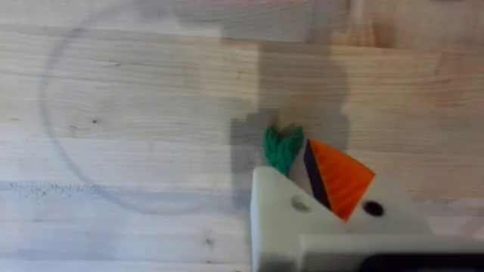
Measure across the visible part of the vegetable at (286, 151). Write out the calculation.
True size ≈ 3.0 cm
Opposite edges: (264, 151), (299, 151)
Size in pixels = 299 − 264 = 35 px
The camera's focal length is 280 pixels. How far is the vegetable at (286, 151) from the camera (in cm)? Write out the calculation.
Distance = focal length × true size ÷ size in pixels = 280 × 3.0 ÷ 35 = 24.0 cm
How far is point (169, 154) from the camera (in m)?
0.26
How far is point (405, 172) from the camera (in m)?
0.27
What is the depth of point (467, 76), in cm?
23.7
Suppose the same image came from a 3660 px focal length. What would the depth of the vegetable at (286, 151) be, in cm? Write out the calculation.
Distance = focal length × true size ÷ size in pixels = 3660 × 3.0 ÷ 35 = 313.7 cm
